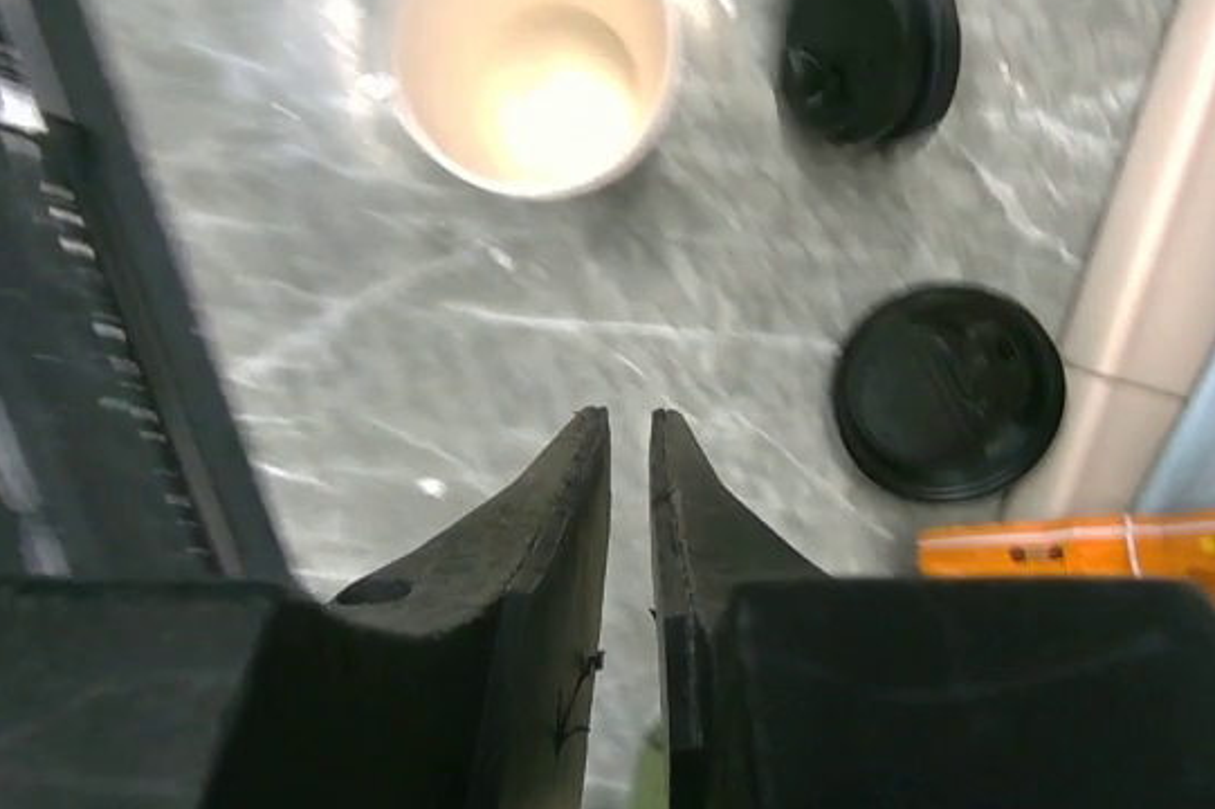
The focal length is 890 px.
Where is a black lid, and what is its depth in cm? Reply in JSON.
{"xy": [948, 385], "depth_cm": 36.5}
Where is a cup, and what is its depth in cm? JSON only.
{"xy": [535, 41], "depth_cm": 36.7}
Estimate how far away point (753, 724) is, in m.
0.03
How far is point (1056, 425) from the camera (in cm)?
35.8
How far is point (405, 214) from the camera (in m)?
0.38
